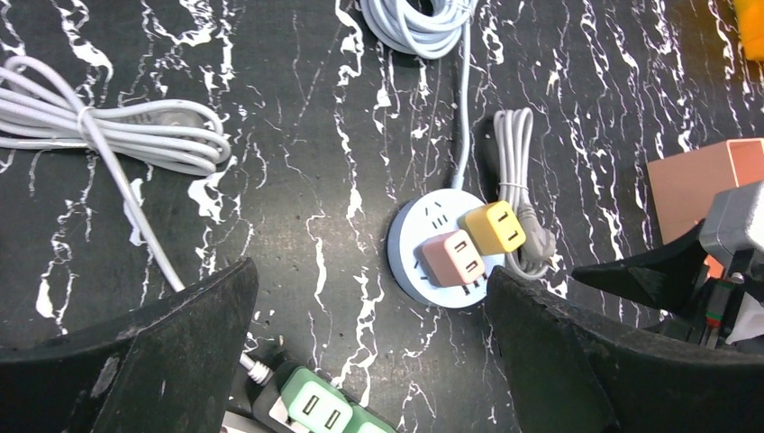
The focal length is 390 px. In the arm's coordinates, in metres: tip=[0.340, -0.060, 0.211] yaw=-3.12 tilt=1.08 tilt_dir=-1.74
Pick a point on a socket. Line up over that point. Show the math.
Socket: pixel (428, 216)
Going straight down, the gripper lands at: (292, 276)
Error right in the picture ≈ 0.113 m
Error up in the picture ≈ 0.054 m
Picture right, in the arm's axes = (cos(yaw), sin(yaw)) = (cos(-3.12), sin(-3.12)) = (-1.000, -0.022)
Picture up, in the arm's axes = (-sin(yaw), cos(yaw)) = (0.022, -1.000)
Move = error right × picture right + error up × picture up = 0.113 × (-1.000, -0.022) + 0.054 × (0.022, -1.000) = (-0.112, -0.056) m
Goal = tip + move = (0.340, -0.060) + (-0.112, -0.056) = (0.228, -0.116) m
Distance to move = √((-0.112)² + (-0.056)²) = 0.125 m
Lined up already (within 0.02 m)? 0.125 ≥ 0.02, so no
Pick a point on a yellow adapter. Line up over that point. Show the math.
Yellow adapter: pixel (489, 223)
Going straight down, the gripper lands at: (292, 276)
Error right in the picture ≈ 0.146 m
Error up in the picture ≈ 0.044 m
Picture right, in the arm's axes = (cos(yaw), sin(yaw)) = (cos(-3.12), sin(-3.12)) = (-1.000, -0.022)
Picture up, in the arm's axes = (-sin(yaw), cos(yaw)) = (0.022, -1.000)
Move = error right × picture right + error up × picture up = 0.146 × (-1.000, -0.022) + 0.044 × (0.022, -1.000) = (-0.145, -0.047) m
Goal = tip + move = (0.340, -0.060) + (-0.145, -0.047) = (0.195, -0.107) m
Distance to move = √((-0.145)² + (-0.047)²) = 0.152 m
Lined up already (within 0.02 m)? 0.152 ≥ 0.02, so no
